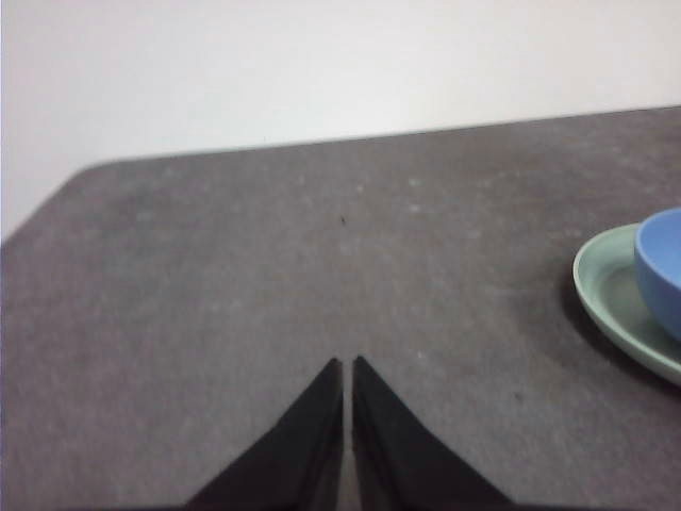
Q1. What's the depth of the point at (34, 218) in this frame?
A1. 529 mm.

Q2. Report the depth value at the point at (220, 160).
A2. 663 mm.

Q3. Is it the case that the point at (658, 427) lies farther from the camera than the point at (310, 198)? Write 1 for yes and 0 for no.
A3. 0

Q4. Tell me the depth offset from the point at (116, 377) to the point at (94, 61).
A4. 311 mm.

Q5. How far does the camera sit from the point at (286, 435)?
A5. 85 mm.

